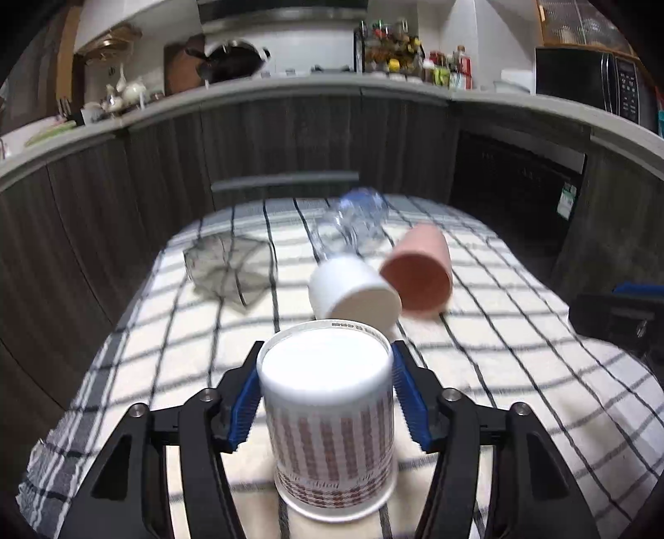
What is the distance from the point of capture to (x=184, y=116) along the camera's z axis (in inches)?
27.84

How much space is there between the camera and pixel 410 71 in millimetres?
933

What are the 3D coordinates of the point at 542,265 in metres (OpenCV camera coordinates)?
(0.596, -0.045, 0.524)

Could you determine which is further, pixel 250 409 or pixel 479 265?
pixel 479 265

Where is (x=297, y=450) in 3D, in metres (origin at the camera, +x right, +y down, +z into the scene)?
(-0.012, 0.068, 0.086)

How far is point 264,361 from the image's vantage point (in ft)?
0.32

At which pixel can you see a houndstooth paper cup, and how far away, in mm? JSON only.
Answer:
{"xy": [329, 431], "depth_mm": 81}

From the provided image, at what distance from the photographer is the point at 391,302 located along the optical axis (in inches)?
7.86

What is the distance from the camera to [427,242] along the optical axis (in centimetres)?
23.7

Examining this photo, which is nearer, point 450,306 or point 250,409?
point 250,409

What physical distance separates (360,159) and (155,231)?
0.96 meters

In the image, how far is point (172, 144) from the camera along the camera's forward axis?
76.5cm

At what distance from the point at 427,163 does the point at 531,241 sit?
1.810ft

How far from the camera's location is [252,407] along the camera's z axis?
0.282 ft

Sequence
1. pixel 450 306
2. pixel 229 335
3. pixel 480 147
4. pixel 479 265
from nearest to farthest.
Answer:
pixel 229 335 → pixel 450 306 → pixel 479 265 → pixel 480 147

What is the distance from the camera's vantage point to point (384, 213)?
360 millimetres

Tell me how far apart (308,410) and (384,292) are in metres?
0.13

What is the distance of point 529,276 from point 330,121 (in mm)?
828

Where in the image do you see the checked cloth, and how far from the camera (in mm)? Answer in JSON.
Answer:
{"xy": [518, 373], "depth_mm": 182}
